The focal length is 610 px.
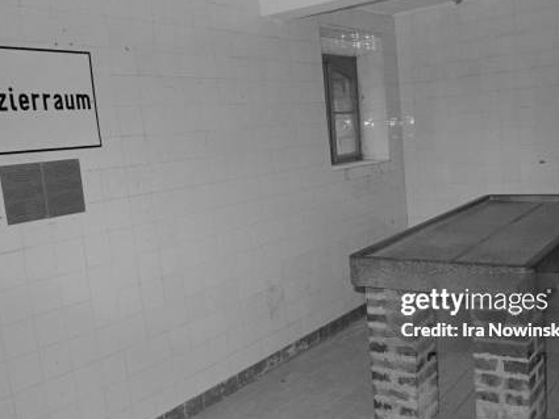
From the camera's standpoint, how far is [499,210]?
4.75 metres

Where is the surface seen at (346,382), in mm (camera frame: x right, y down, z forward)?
(501, 1296, 4475)

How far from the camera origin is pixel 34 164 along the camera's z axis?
10.9 feet

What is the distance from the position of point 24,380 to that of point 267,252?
2070 mm

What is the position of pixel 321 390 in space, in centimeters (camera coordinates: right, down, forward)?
(31, 132, 438)

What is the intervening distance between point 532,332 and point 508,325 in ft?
0.48

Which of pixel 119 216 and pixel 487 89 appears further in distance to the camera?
pixel 487 89

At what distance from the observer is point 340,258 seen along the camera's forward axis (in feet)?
18.4

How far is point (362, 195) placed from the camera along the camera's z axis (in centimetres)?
590

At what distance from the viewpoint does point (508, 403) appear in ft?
10.7

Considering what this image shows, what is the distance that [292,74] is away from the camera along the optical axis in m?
5.08

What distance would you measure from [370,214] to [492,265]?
302cm

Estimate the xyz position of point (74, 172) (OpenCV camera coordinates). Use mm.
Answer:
(-1156, -207, 3499)

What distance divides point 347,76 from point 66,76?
11.1 feet

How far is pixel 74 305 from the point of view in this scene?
3524 millimetres

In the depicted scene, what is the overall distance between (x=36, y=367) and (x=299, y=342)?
92.8 inches

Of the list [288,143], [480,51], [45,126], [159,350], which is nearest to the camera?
[45,126]

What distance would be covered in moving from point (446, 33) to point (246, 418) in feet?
13.9

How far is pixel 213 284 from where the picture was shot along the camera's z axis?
14.3 ft

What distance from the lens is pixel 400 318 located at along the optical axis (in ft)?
11.3

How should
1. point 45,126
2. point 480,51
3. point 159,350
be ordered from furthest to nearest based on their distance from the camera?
point 480,51
point 159,350
point 45,126

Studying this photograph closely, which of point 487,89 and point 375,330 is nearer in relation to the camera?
point 375,330

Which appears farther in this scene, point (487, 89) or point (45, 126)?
point (487, 89)
